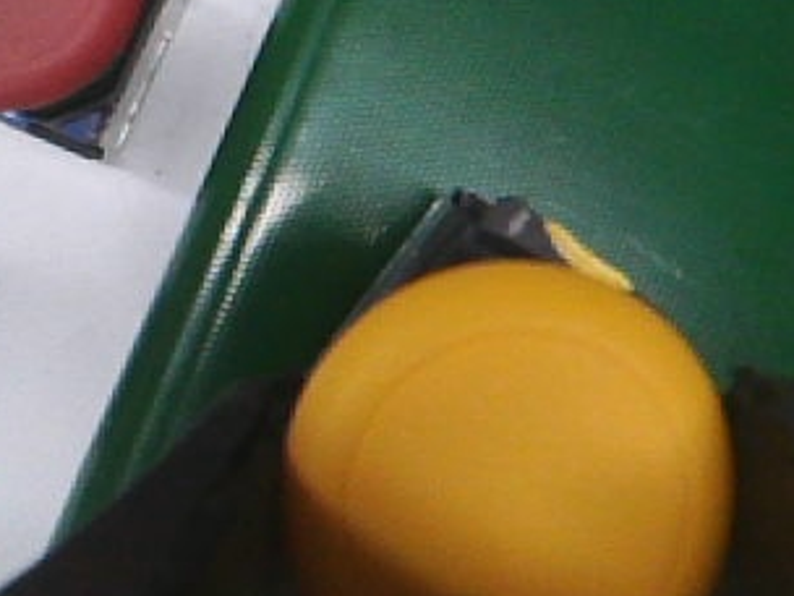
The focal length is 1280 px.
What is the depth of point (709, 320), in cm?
18.9
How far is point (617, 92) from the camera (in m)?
0.189
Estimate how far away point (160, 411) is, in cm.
17.5
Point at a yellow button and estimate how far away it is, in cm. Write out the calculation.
Position in the image: (513, 443)
Edges: (288, 495), (730, 495)
Span in pixels = 730 - 288 = 442 px
Physical span ~ 3.9 cm
Depth = focal length * physical span / span in pixels = 1280 * 3.9 / 442 = 11.3 cm
